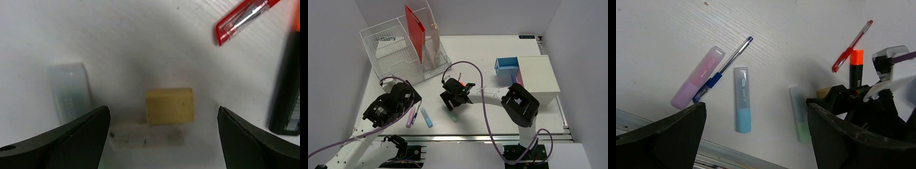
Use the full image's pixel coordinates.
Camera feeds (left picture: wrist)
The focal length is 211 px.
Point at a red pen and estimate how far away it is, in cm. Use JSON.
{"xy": [258, 7], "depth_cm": 12.4}
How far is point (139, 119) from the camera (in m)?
0.156
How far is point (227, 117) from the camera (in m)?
0.125
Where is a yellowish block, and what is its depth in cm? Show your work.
Position in the image: (169, 106)
Opposite edges: (146, 107), (193, 105)
Size in pixels = √((193 − 146)² + (107 − 105)²) = 47 px
Physical size ≈ 3.2 cm
Distance = focal length × physical size / size in pixels = 211 × 3.2 / 47 = 14.4 cm
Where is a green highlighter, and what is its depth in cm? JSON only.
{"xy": [69, 88], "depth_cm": 14.1}
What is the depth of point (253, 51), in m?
0.140
